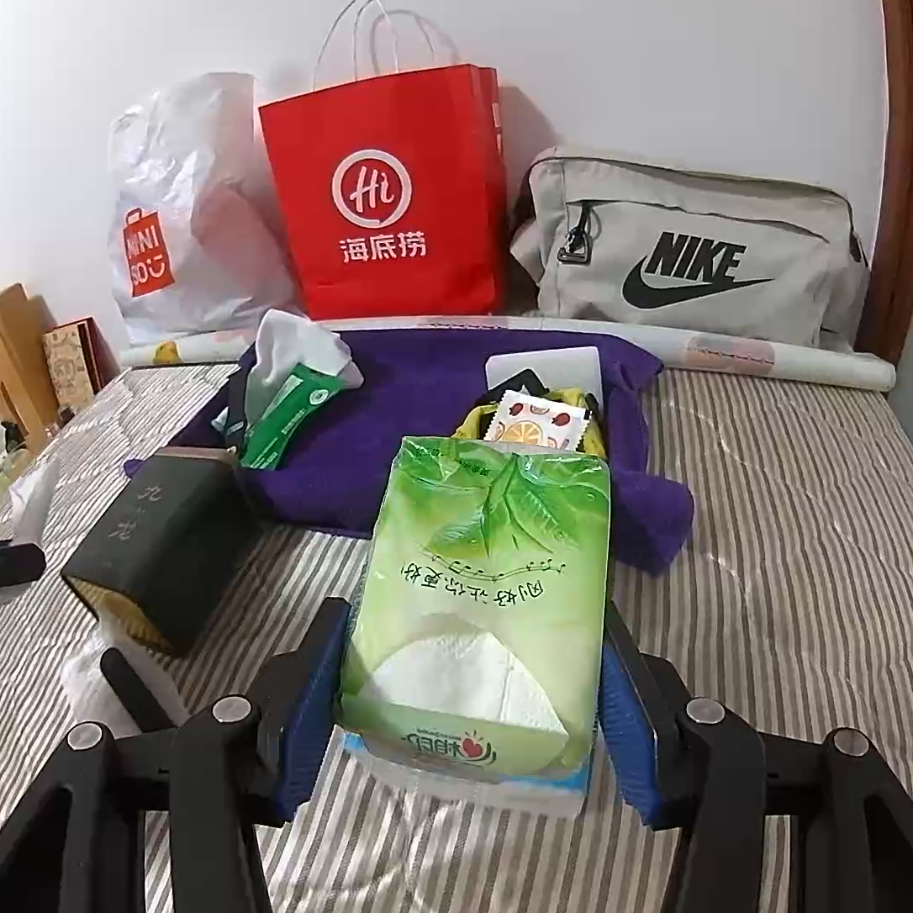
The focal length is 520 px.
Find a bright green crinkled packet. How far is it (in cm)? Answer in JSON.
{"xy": [474, 647], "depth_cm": 9.8}
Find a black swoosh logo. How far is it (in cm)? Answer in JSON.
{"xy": [637, 294], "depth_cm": 43.3}
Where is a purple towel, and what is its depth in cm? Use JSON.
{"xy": [427, 374], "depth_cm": 45.1}
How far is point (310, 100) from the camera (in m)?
0.391
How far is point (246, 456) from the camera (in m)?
0.370
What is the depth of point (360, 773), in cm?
20.8
